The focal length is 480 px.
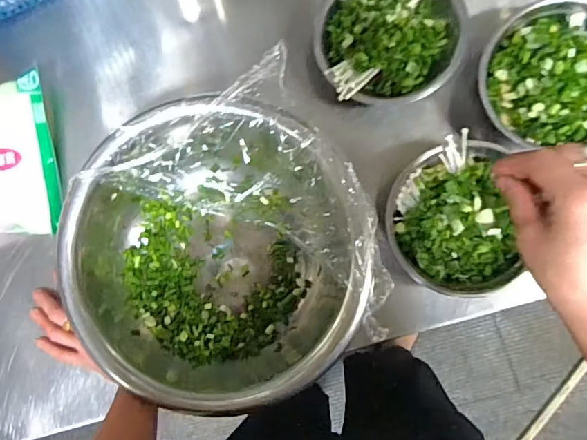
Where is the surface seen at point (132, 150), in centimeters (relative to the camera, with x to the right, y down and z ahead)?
(-15.4, -6.5, 44.2)

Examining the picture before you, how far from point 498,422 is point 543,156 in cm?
110.8

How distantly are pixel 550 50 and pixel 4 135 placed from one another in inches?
21.94

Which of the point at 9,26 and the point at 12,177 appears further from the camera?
the point at 9,26

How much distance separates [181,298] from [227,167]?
152 mm

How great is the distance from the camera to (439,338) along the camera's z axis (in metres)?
1.300

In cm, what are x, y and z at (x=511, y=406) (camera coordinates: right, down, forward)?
(53.1, 47.0, 127.0)

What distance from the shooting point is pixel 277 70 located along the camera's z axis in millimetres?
460

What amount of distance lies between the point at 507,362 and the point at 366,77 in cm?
103.2

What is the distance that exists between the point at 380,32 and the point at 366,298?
26.5 centimetres

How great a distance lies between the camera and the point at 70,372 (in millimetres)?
510

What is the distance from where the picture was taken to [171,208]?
1.712 feet

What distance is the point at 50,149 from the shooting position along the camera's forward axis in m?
0.514

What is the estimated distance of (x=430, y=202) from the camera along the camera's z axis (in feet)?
1.657

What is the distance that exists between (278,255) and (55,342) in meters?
0.267

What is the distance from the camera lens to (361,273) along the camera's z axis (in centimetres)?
42.8

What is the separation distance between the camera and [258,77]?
17.74 inches

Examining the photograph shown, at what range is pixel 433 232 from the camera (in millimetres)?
502

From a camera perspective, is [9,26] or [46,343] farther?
[9,26]

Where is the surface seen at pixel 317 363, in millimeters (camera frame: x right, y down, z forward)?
(20, 130, 431)
